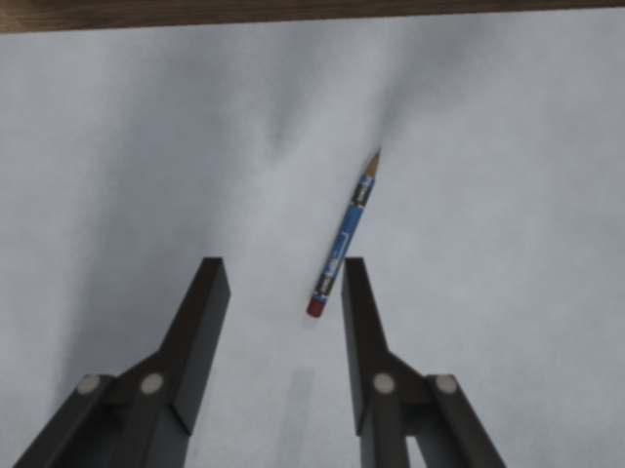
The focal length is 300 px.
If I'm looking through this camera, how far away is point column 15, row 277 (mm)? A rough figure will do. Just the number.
164
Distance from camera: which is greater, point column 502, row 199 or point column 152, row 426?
point column 502, row 199
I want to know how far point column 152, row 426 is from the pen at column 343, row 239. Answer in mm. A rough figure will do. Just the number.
113
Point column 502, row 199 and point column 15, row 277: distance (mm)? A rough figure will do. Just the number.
270
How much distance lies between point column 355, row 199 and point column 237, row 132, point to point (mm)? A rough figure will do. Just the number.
74
